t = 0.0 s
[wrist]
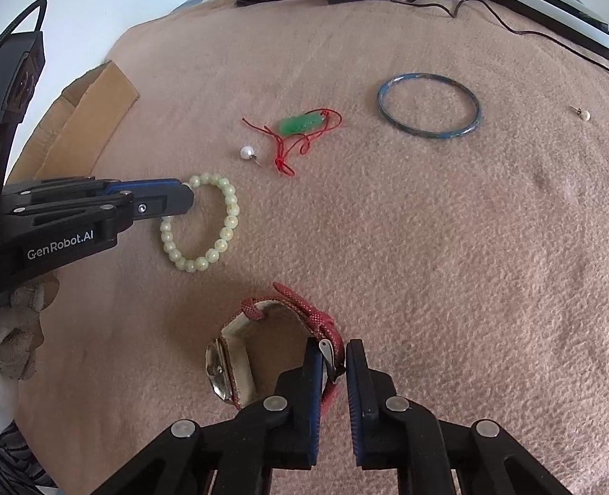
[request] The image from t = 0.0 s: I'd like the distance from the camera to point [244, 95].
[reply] 8.6 in
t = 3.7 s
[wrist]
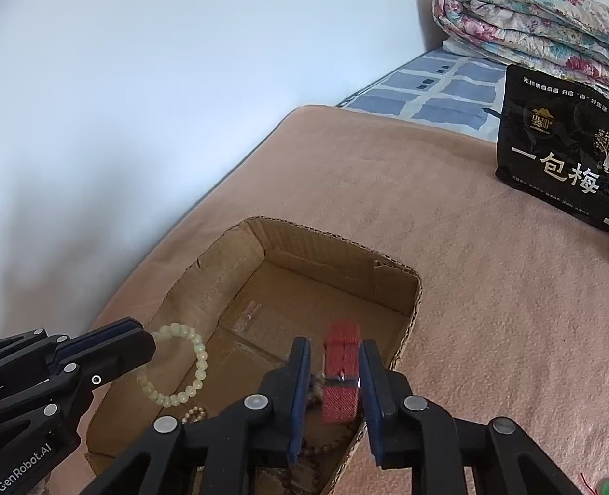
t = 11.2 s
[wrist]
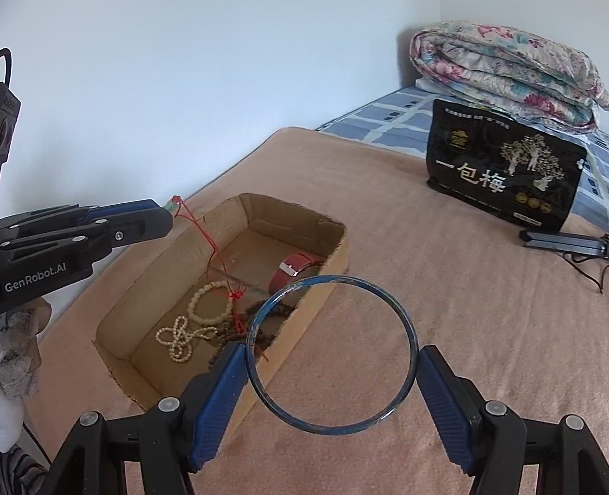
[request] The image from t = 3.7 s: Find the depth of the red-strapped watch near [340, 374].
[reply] 5.7 in
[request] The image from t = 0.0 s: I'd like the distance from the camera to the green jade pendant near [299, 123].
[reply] 7.3 in
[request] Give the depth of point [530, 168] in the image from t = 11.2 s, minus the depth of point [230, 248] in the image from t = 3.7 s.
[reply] 1.9 in
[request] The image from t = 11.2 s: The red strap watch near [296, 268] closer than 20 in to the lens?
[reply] yes
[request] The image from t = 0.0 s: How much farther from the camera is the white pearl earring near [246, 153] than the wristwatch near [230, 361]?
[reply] 2.5 in
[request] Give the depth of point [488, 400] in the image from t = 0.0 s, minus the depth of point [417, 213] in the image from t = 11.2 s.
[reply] -11.9 in
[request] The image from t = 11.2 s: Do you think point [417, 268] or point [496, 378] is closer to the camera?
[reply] point [496, 378]
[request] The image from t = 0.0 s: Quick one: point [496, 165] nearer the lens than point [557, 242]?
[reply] no
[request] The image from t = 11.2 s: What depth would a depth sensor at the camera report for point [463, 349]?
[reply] 9.8 in
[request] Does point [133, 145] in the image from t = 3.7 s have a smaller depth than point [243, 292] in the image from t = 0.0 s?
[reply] no
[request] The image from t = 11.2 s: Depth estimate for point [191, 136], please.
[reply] 18.9 in
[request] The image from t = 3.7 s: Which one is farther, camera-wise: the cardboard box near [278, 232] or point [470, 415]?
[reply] the cardboard box near [278, 232]
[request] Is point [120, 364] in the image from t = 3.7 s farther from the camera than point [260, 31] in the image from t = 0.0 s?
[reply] no
